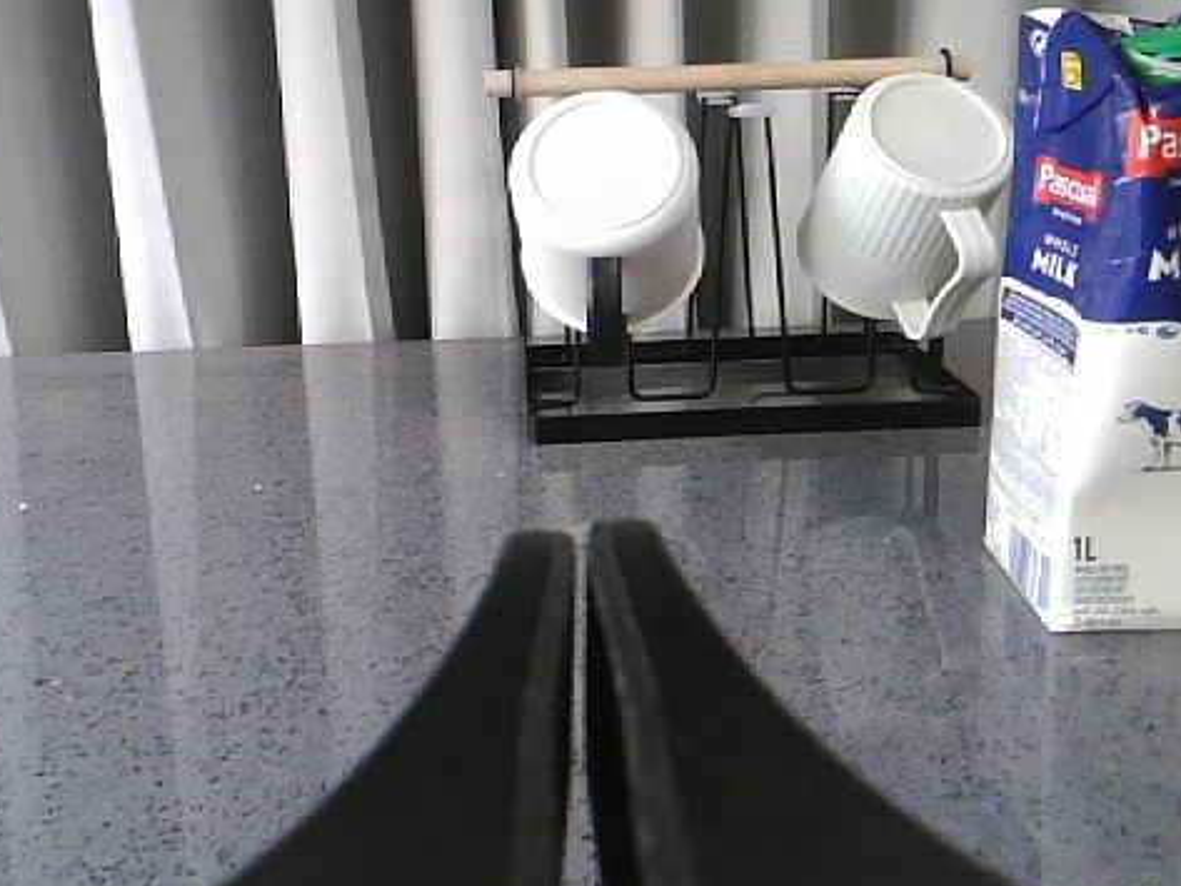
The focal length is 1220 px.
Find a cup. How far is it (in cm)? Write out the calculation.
Pixel: (892, 243)
Edges: (866, 315), (970, 88)
Span in pixels = √((970 − 866)² + (315 − 88)²) = 250 px
Physical span ≈ 11.7 cm
Distance = focal length × physical span / span in pixels = 1220 × 11.7 / 250 = 57.1 cm
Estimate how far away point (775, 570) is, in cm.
46.0
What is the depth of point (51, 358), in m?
0.770
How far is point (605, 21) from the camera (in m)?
0.746
